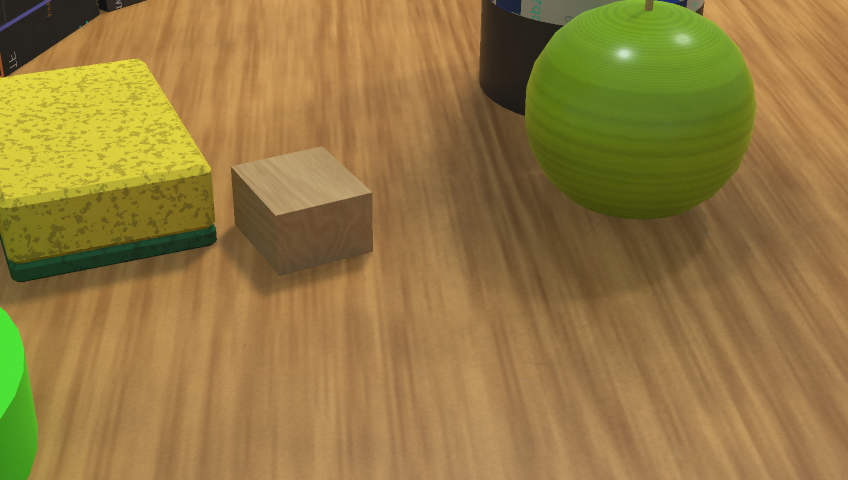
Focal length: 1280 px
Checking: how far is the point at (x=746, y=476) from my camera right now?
Approximately 12.4 inches
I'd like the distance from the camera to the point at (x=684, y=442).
Approximately 12.9 inches
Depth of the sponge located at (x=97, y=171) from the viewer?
Approximately 15.5 inches
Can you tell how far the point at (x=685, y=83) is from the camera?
Approximately 15.2 inches
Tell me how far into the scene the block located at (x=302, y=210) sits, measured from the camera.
Approximately 15.3 inches
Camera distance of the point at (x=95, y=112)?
Approximately 17.0 inches
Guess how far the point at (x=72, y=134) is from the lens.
Approximately 16.4 inches
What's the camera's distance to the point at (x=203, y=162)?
Approximately 15.7 inches
